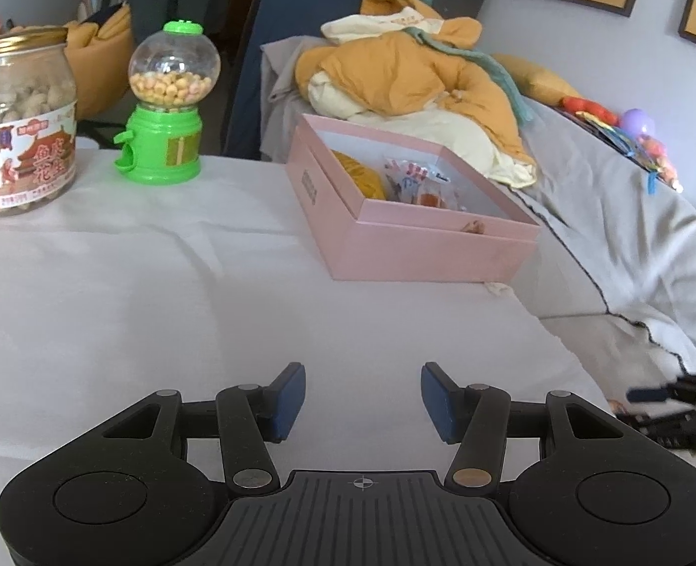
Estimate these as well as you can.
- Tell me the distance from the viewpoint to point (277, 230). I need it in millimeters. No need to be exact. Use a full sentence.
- The depth at point (277, 230) is 297 millimetres.
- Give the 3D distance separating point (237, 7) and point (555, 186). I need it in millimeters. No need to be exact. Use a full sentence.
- From point (237, 7) to point (555, 186) it is 2238 millimetres.
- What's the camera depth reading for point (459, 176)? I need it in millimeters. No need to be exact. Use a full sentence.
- The depth at point (459, 176) is 424 millimetres.
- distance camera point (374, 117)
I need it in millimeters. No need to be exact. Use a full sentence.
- The camera sees point (374, 117) at a depth of 899 millimetres.
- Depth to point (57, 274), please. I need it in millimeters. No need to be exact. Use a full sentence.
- From the viewpoint of this photo, point (57, 274) is 184 millimetres away.
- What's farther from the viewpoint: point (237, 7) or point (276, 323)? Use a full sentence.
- Of the pair point (237, 7) and point (276, 323), the one farther out is point (237, 7).
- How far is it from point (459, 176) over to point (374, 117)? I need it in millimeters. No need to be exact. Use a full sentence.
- Point (459, 176) and point (374, 117) sit about 565 millimetres from each other.
